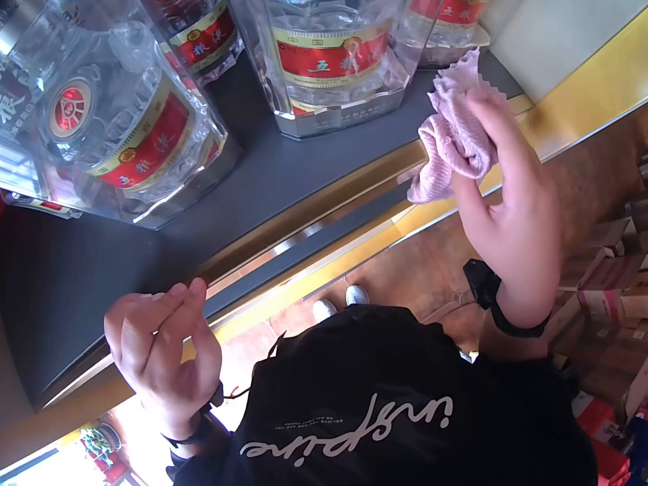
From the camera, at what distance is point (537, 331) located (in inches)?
8.68

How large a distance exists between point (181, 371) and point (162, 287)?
0.219 feet

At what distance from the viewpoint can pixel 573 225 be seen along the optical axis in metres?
1.522

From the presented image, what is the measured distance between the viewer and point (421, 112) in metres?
0.205

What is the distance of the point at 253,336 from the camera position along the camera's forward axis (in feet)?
4.797

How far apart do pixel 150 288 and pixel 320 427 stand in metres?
0.199

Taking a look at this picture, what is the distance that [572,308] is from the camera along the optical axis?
1080 millimetres

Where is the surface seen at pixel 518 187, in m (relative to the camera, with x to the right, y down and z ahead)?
(0.134, -0.040, 0.156)

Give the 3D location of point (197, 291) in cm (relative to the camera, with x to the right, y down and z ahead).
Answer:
(-9.3, 3.4, 18.7)

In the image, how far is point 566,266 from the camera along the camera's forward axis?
64.29 inches

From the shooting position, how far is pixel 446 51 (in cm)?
18.7

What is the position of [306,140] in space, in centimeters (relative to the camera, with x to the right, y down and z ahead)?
(-1.5, -7.9, 20.6)

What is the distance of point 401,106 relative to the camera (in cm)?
20.7

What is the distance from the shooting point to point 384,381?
259 millimetres
